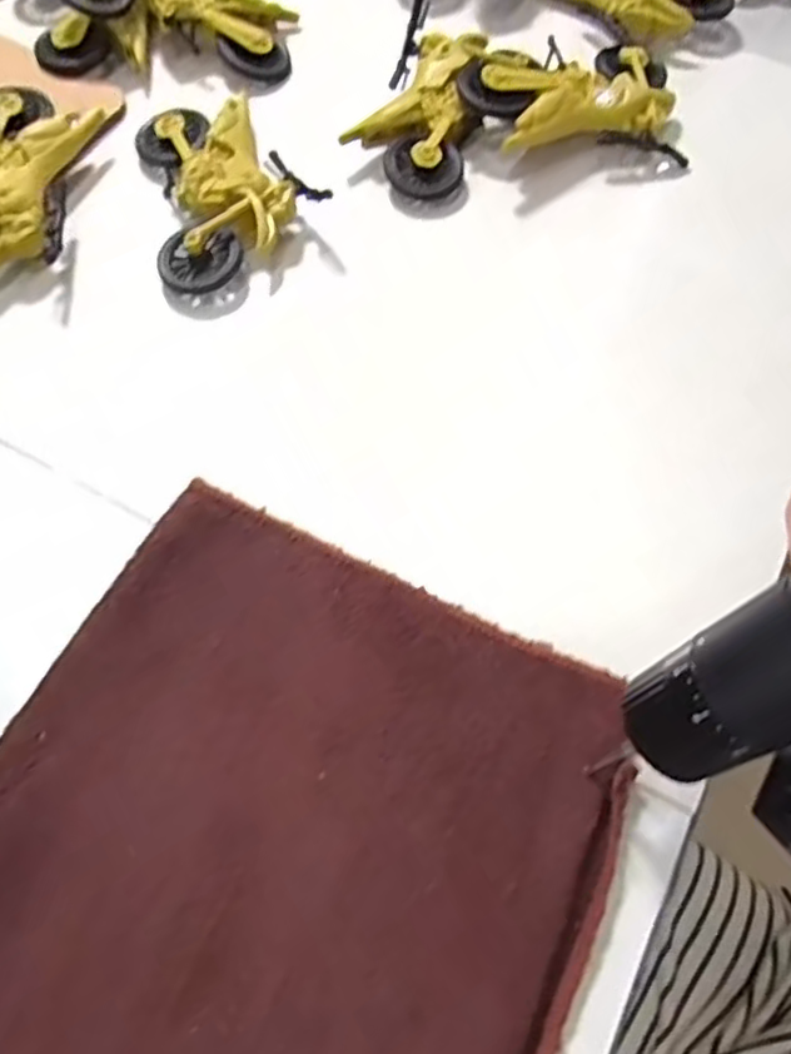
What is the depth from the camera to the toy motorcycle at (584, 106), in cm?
38.4
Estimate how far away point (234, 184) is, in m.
0.341
